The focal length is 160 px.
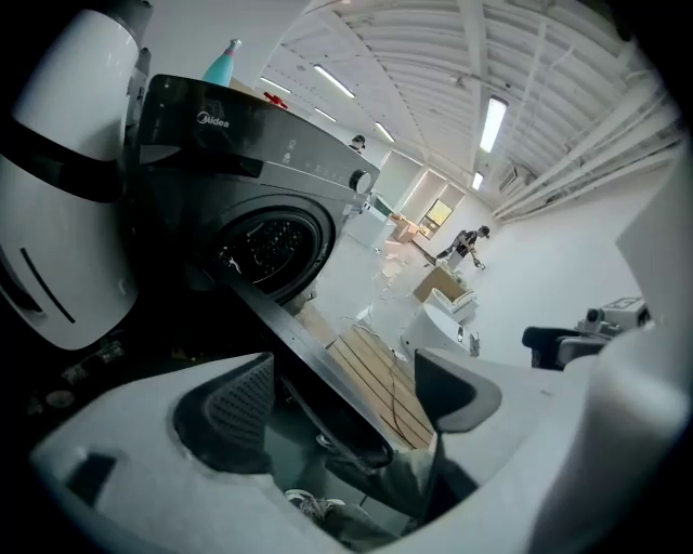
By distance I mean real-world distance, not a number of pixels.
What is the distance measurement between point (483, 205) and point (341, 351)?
227.51 inches

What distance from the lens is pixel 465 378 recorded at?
2.41 inches

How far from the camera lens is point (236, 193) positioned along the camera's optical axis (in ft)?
0.79

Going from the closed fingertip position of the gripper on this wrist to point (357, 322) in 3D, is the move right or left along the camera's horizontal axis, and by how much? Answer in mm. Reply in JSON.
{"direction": "right", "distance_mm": 106}

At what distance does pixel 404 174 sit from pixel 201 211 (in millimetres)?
6390

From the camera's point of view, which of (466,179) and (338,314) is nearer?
(338,314)

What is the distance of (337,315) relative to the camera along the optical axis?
148.7cm

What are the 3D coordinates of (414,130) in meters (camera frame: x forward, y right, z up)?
(3.260, 1.763, 3.689)

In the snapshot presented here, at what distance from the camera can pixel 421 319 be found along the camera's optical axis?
143.8 centimetres

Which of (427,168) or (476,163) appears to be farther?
(427,168)

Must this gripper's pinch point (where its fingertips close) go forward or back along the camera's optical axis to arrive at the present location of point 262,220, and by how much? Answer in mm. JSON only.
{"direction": "forward", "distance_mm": 216}

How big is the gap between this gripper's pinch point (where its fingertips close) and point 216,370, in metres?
0.09

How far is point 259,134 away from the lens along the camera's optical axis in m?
0.19

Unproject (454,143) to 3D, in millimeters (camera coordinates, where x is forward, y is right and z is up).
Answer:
(2665, 2397, 2871)

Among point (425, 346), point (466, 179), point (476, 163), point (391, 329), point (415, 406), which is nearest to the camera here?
point (415, 406)

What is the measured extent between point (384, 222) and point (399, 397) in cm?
271.9

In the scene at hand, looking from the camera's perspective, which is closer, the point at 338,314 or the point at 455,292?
the point at 338,314

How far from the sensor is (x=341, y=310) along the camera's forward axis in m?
1.57

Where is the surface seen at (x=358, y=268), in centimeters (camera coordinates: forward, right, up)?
(235.7, 18.8, 5.5)

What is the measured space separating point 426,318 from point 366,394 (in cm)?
88.4

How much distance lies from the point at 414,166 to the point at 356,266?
4978mm

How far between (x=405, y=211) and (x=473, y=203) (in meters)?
2.30

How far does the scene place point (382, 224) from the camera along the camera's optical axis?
289.1 cm

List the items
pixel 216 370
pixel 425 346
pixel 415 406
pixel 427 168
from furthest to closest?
pixel 427 168 → pixel 425 346 → pixel 415 406 → pixel 216 370

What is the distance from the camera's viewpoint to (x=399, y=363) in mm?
1240

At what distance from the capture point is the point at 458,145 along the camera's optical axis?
2632 mm

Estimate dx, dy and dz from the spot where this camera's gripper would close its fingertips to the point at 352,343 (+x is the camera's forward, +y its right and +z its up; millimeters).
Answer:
(1009, 38, -457)
